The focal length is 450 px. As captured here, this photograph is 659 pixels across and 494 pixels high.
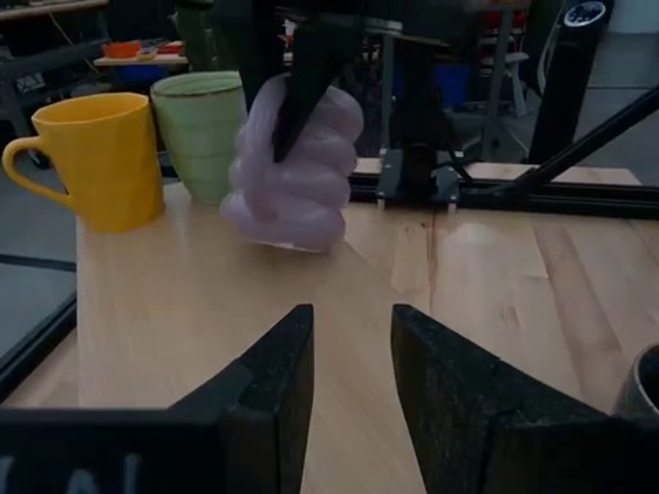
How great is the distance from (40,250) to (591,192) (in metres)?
2.489

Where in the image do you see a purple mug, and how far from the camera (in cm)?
[293,163], 26.5 cm

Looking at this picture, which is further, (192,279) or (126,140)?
(126,140)

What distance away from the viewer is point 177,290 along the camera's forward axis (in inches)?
11.64

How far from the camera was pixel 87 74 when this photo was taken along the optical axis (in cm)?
361.7

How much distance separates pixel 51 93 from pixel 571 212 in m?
3.943

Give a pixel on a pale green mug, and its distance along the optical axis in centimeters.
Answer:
(202, 131), 36.4 centimeters

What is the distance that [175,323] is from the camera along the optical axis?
0.876ft

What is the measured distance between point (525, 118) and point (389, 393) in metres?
3.262

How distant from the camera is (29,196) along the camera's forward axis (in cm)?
282.7

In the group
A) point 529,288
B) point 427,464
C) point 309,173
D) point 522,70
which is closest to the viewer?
point 427,464

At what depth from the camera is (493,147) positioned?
9.443 feet

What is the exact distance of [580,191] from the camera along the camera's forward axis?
2.237 ft

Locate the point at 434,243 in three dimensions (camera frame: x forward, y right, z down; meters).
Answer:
(0.606, 0.142, -0.005)

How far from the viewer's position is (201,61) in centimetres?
54.8

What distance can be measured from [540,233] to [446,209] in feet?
0.446

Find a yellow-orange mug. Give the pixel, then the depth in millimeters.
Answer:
[106,157], 338 millimeters

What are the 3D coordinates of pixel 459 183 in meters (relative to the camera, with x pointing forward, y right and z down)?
(0.711, 0.205, -0.101)

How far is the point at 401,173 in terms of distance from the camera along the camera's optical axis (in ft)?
2.349

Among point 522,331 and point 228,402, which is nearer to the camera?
point 228,402
